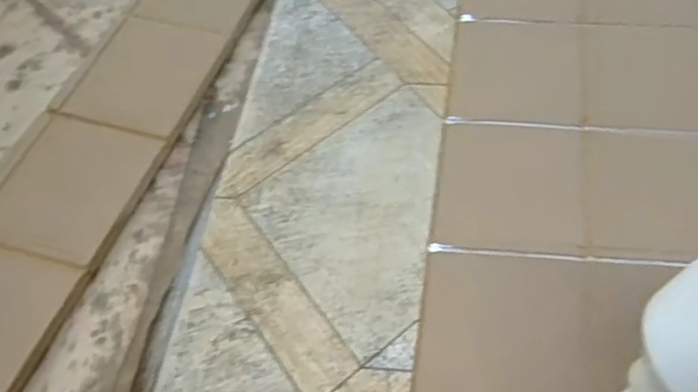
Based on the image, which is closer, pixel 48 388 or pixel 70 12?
pixel 48 388

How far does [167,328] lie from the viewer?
45.3cm

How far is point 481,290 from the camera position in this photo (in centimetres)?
41.0

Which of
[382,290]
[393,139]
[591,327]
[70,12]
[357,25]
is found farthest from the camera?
[70,12]

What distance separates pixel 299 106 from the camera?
1.686 ft

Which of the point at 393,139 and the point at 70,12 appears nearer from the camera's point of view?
the point at 393,139

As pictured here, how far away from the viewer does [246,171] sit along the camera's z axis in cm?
49.6

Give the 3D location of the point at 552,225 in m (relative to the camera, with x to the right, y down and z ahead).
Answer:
(0.145, 0.021, 0.423)

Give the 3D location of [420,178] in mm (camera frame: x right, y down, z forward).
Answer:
(55, -13, 460)

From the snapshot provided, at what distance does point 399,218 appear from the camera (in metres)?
0.451

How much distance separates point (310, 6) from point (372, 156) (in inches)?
6.85

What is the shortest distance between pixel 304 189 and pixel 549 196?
186mm

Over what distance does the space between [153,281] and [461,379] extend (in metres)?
0.229

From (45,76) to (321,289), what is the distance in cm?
34.0

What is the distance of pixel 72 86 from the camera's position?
56.1 cm

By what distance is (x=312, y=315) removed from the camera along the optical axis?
0.430 m

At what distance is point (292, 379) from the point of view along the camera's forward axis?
41.6 centimetres

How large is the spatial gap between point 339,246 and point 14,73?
35.6 centimetres

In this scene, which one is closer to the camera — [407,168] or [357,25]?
[407,168]

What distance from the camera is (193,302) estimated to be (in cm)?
45.5

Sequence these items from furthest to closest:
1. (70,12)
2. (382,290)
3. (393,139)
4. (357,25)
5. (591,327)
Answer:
1. (70,12)
2. (357,25)
3. (393,139)
4. (382,290)
5. (591,327)

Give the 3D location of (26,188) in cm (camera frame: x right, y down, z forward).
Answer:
(-23.5, -0.8, 51.6)

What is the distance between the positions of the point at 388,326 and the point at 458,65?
22.7 centimetres
